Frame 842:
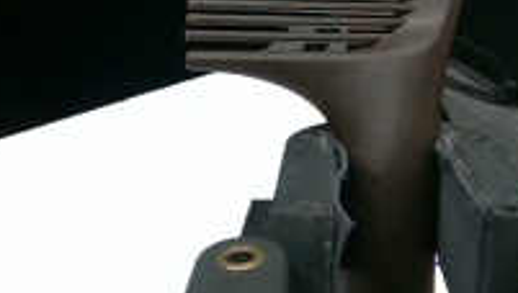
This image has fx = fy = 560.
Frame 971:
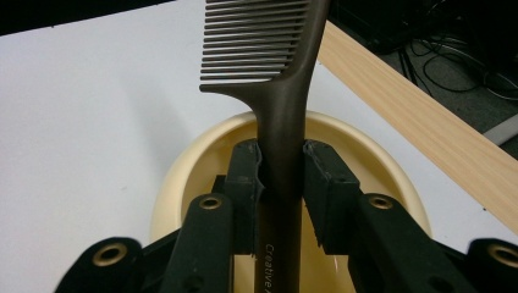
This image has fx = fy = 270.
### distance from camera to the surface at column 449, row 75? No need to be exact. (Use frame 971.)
133 centimeters

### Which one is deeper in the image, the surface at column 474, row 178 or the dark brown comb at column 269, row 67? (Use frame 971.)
the surface at column 474, row 178

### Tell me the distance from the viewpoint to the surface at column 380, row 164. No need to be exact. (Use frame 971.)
11 centimeters

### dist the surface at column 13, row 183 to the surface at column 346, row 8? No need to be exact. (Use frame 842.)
34 centimeters

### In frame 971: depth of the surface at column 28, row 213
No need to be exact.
18 centimeters

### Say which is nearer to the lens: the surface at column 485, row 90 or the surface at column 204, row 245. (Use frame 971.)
the surface at column 204, row 245

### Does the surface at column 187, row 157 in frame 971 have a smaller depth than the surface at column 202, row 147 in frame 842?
yes

